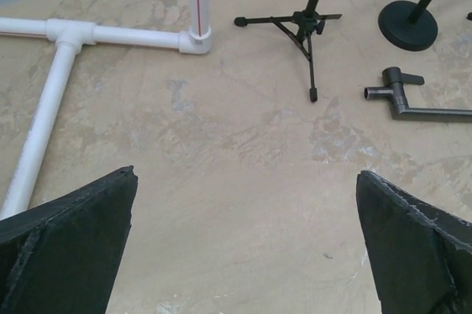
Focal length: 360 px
Relative to my fingers, the stand seen at x=308, y=19 is on my right.
Looking down the gripper's axis, the fingertips are behind the stand seen at x=308, y=19 by 0.39 meters.
